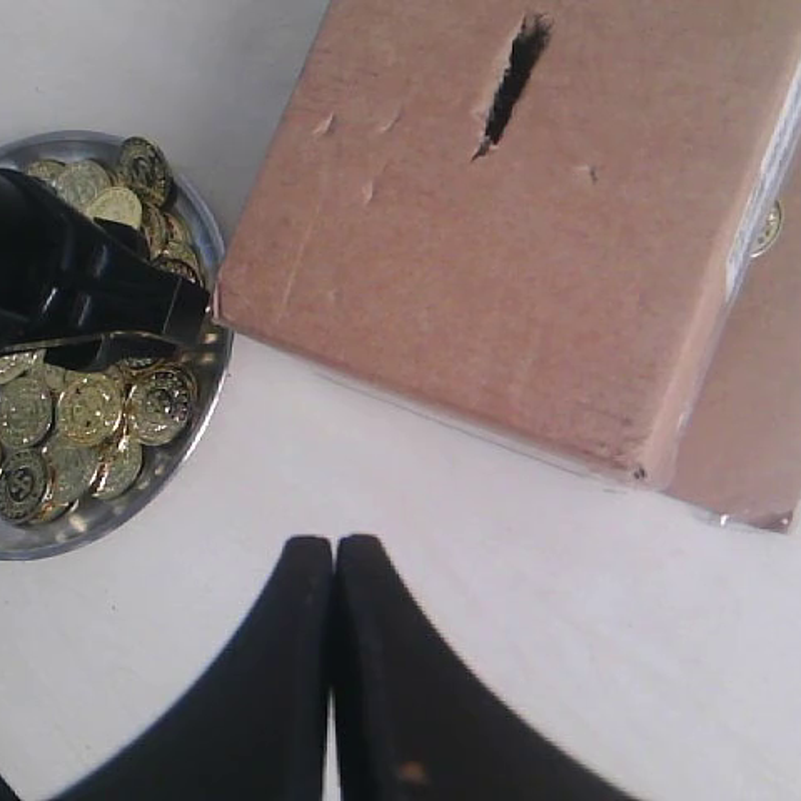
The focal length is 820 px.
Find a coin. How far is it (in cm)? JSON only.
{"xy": [25, 401], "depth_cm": 39.3}
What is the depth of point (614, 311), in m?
0.217
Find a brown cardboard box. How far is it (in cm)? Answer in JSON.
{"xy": [534, 287], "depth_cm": 22.5}
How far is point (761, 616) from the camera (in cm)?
28.6
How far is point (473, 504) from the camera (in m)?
0.325
